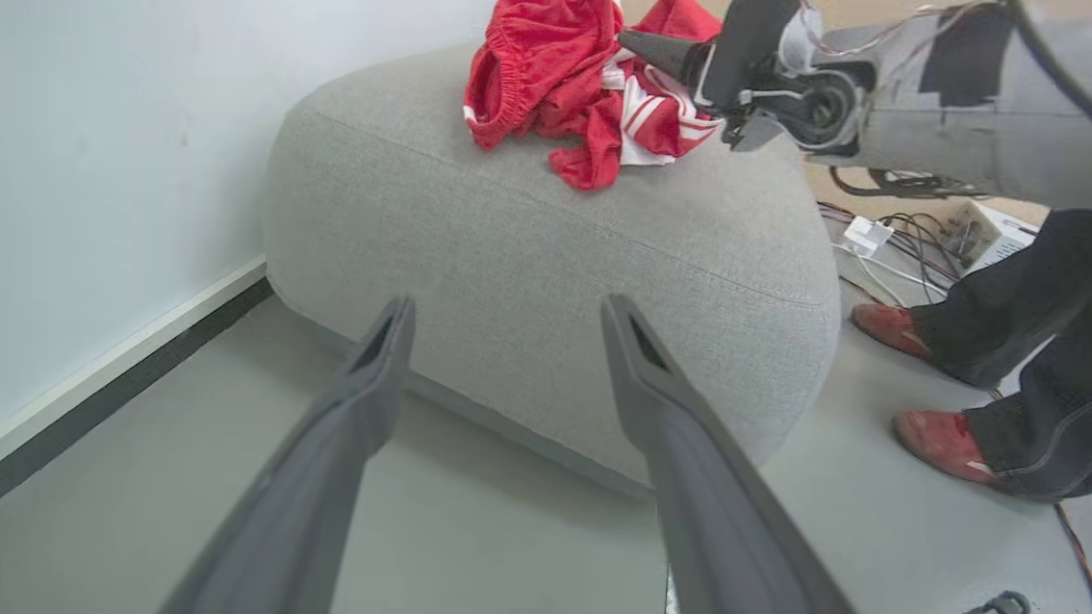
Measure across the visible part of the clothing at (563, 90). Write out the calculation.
True size ≈ 18.4 cm
Endpoints: (497, 4), (620, 164)
Size in the image = sqrt((620 - 497)^2 + (164 - 4)^2) = 202 px
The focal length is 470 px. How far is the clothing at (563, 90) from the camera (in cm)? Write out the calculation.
Distance = focal length * true size / size in the image = 470 * 18.4 / 202 = 42.8 cm
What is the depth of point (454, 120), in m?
0.430
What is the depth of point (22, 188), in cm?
32.4
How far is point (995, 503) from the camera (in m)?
0.645
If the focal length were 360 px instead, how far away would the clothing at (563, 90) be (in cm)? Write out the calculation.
Distance = focal length * true size / size in the image = 360 * 18.4 / 202 = 32.8 cm
